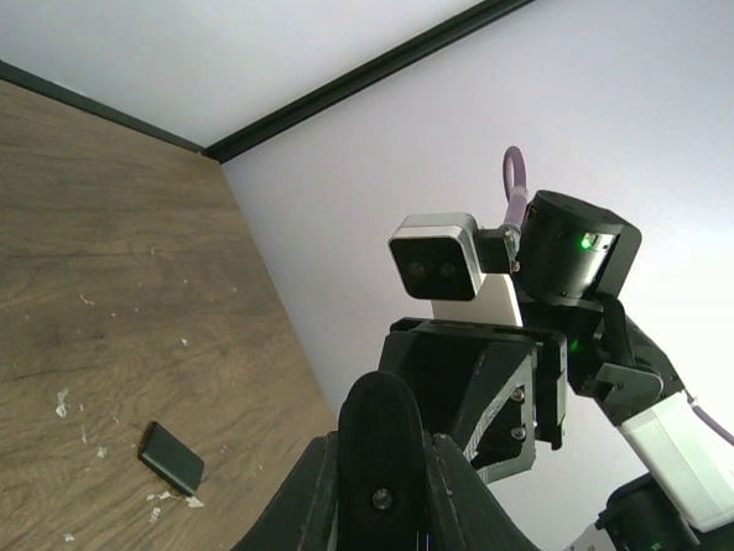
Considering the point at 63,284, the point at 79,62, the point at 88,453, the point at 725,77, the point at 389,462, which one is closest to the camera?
the point at 389,462

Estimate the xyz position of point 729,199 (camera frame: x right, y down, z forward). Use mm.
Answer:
(579, -121, 756)

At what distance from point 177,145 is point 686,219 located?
2.687 feet

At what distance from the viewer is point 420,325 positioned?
0.919 feet

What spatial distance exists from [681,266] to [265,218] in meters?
0.710

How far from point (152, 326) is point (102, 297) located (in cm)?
6.2

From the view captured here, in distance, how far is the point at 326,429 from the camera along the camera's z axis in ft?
2.520

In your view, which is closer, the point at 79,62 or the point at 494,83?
the point at 79,62

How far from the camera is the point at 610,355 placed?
0.311m

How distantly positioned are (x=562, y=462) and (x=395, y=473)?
0.846 meters

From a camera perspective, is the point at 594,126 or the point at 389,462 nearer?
the point at 389,462

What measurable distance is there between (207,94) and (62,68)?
20.8 cm

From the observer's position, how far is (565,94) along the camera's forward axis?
794 mm

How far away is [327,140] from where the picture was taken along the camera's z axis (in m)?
0.866

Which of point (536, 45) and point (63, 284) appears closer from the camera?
point (63, 284)

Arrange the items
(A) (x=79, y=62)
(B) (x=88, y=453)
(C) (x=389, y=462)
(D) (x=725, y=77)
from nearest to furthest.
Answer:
1. (C) (x=389, y=462)
2. (B) (x=88, y=453)
3. (A) (x=79, y=62)
4. (D) (x=725, y=77)

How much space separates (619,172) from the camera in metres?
0.784

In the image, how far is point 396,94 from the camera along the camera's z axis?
0.842 m

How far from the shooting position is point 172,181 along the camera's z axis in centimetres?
65.1

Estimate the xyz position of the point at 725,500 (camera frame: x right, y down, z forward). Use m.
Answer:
(0.296, 0.186, 0.385)

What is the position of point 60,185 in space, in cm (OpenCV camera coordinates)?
(-27.9, -8.2, 44.4)

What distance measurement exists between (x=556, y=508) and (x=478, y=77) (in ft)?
2.440

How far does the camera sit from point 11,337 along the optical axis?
332mm
